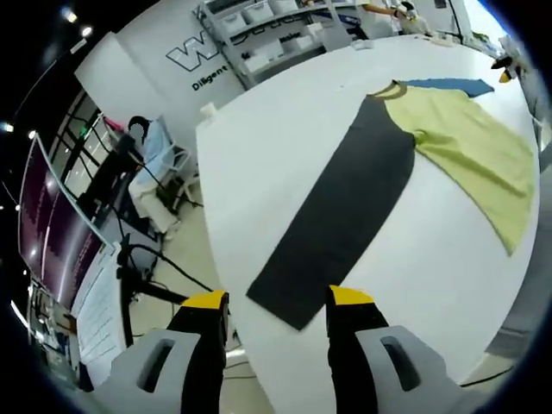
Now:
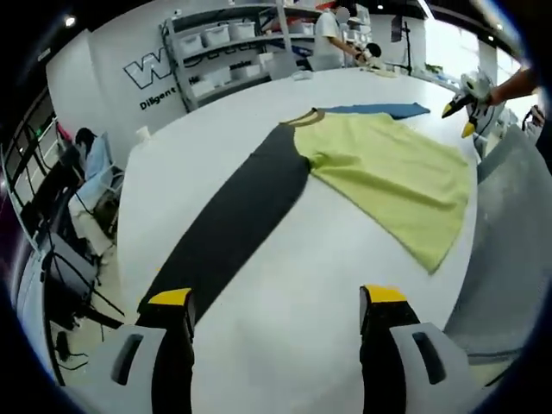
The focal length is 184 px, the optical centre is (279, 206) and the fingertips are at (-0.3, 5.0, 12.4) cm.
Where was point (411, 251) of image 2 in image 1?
[499, 233]
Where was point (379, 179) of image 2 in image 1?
[474, 163]
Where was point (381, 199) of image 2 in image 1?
[479, 183]
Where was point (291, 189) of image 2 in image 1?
[404, 165]
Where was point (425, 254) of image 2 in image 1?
[507, 237]
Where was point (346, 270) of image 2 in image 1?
[454, 248]
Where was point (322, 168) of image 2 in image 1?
[424, 145]
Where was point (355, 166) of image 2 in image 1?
[453, 147]
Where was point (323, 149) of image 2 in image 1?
[422, 126]
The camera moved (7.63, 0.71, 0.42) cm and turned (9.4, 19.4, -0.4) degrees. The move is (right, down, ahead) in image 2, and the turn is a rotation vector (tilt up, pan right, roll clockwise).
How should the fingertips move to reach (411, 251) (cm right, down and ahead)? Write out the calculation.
In image 1: (499, 233)
Lens distortion: too large to triangulate
Depth: about 16.2 cm
Right of the camera: about 14.8 cm
Down from the camera: about 5.0 cm
Offset = (right, down, depth) - fingertips = (14.8, 5.0, 16.2) - (-0.3, 5.0, 12.4) = (15.1, 0.0, 3.8) cm
If I closed now, would that point be between the fingertips? no
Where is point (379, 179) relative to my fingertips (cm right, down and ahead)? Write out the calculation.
In image 1: (474, 163)
Lens distortion: too large to triangulate
Depth: about 22.9 cm
Right of the camera: about 13.9 cm
Down from the camera: about -3.8 cm
Offset = (right, down, depth) - fingertips = (13.9, -3.8, 22.9) - (-0.3, 5.0, 12.4) = (14.2, -8.8, 10.5) cm
If I closed now, would that point be between the fingertips? no
